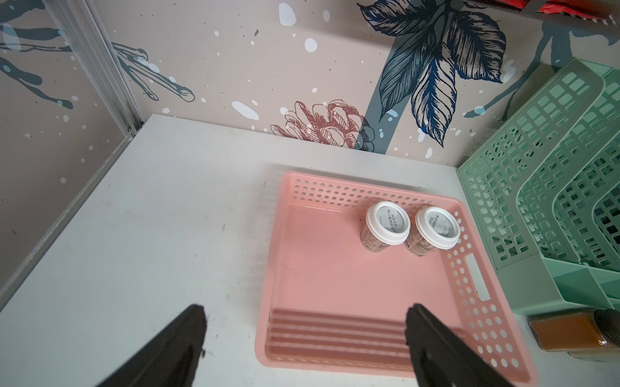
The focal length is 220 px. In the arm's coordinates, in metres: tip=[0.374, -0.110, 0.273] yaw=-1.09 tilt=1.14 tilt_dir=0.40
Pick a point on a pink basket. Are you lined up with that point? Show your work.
Pink basket: at (269, 302)
Going straight down, the gripper lands at: (273, 352)
Gap right in the picture: about -0.014 m
Gap up in the picture: about 0.042 m
Picture right, in the arm's axes = (cos(yaw), sin(yaw)) = (cos(-1.09), sin(-1.09)) = (0.462, -0.887)
Picture up, in the arm's axes = (-sin(yaw), cos(yaw)) = (0.887, 0.462)
Move = gap right * picture right + gap up * picture up = -0.014 * (0.462, -0.887) + 0.042 * (0.887, 0.462) = (0.031, 0.032) m
Goal = tip + move = (0.374, -0.110) + (0.031, 0.032) = (0.405, -0.078) m
Length of the move = sqrt(0.031^2 + 0.032^2) = 0.045 m
Lined up (within 0.02 m)? 0.045 >= 0.02, so no
